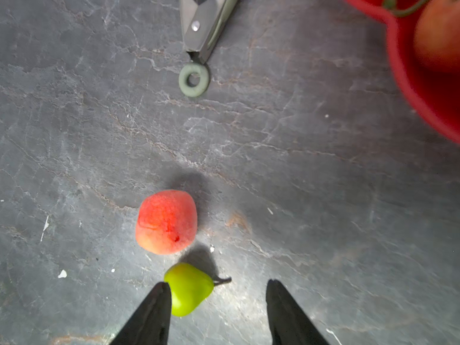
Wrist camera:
(1) Compute the distance along the gripper's forward axis from the finger tips to the peach located at (x=167, y=220). Give it in millimeters. A rough figure will do.
Solution: 40 mm
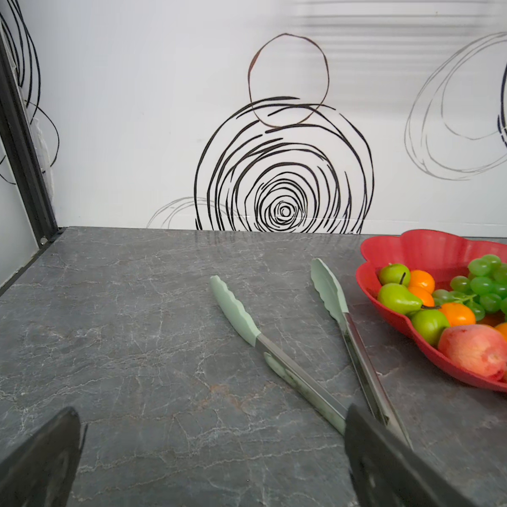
(2) Compute the distance along the gripper's forward axis from the finger tips to the red fruit bowl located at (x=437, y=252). Give it in millimeters. A rough figure will do.
Solution: 270 mm
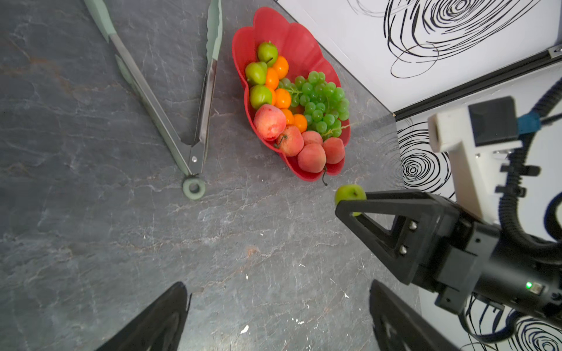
(3) Compute the distance along the gripper's forward axis from the finger tips to the red fruit bowl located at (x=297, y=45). Give it in millimeters. A rough figure will do.
Solution: 347 mm
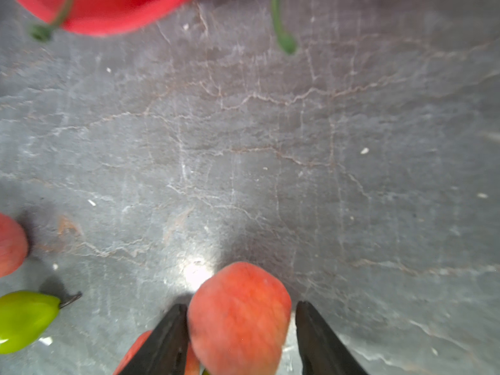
(4) Compute the distance along the gripper's forward axis from the finger tips to the glossy green pear. Give it in millimeters. A rough figure will do.
Solution: 19 mm
